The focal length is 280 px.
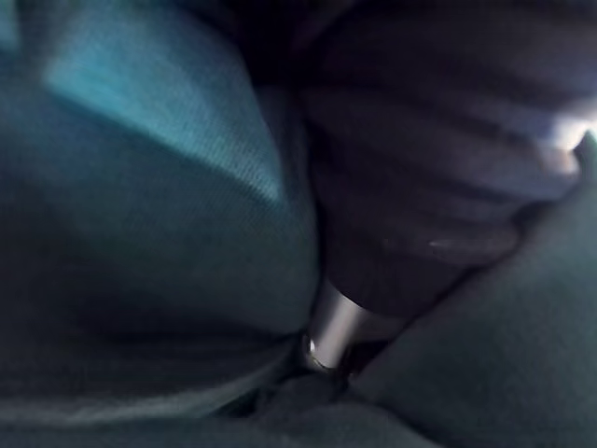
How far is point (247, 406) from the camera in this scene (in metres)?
0.075

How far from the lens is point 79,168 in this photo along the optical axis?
0.206 feet

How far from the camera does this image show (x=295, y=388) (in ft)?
0.254

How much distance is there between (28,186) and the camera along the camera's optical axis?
0.061m

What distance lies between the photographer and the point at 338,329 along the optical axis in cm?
7.5

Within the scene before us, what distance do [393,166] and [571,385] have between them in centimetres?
5.8

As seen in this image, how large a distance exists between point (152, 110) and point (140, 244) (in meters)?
0.034

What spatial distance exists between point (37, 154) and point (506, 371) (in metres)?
0.115

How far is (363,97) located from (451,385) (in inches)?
2.83

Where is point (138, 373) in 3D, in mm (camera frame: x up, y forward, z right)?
(-33, 66, -39)

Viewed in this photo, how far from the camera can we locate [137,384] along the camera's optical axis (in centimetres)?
6.4

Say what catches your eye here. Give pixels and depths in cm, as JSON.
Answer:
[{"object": "cloth", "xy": [139, 214], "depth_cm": 6.6}]

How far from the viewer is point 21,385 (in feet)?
0.196

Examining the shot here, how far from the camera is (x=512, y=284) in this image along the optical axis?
0.069 m

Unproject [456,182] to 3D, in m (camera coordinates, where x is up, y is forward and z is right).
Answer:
(0.011, 0.061, 0.032)
